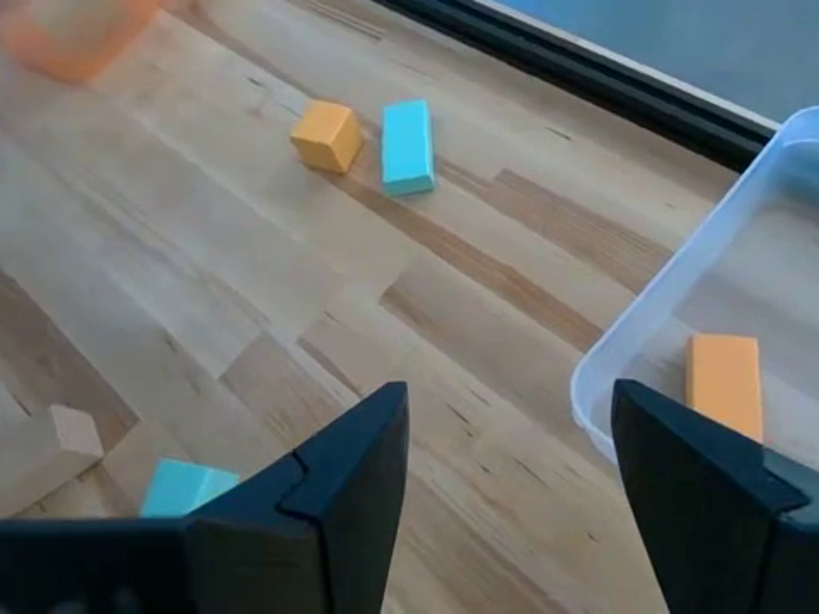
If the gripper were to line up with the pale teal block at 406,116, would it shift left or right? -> left
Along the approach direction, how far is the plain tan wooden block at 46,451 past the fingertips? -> 144 mm
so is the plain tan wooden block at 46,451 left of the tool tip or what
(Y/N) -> Y
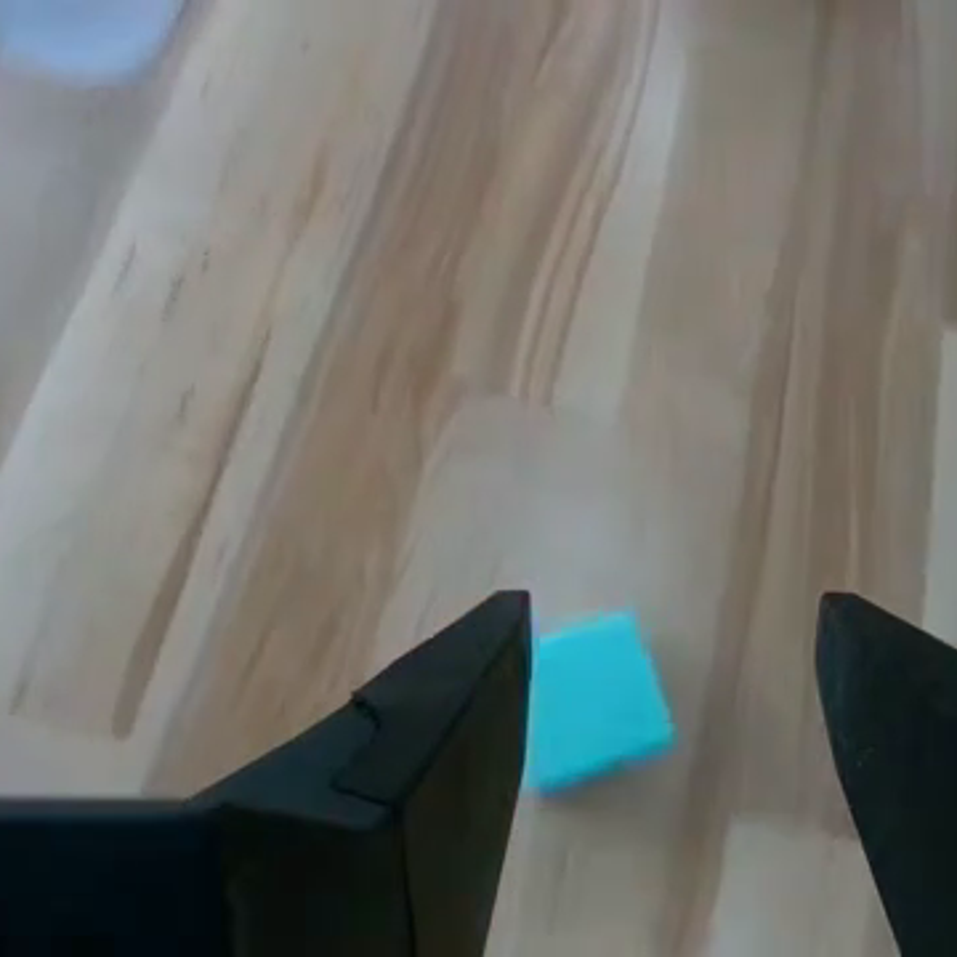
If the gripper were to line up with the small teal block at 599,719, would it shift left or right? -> left
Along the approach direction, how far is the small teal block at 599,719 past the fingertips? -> 49 mm
